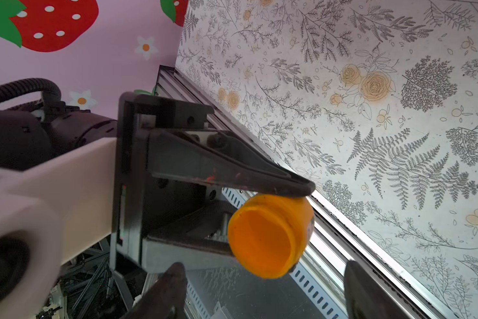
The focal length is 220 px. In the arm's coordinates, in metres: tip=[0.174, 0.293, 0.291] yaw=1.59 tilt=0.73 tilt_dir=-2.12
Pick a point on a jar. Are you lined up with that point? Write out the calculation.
Jar: pixel (269, 235)
Going straight down, the gripper lands at: (264, 276)
Gap right in the image ≈ 0.003 m
Gap up in the image ≈ 0.018 m
Image right, in the arm's axes = (cos(yaw), sin(yaw)) = (cos(1.59), sin(1.59)) = (-0.019, 1.000)
Image up, in the arm's axes = (-sin(yaw), cos(yaw)) = (-1.000, -0.019)
Move = gap right · image right + gap up · image up = 0.003 · (-0.019, 1.000) + 0.018 · (-1.000, -0.019) = (-0.018, 0.003) m
Goal = tip + move = (0.174, 0.293) + (-0.018, 0.003) = (0.156, 0.296) m
Distance to move = √((-0.018)² + 0.003²) = 0.018 m
Lined up (within 0.02 m)? 0.018 < 0.02, so yes
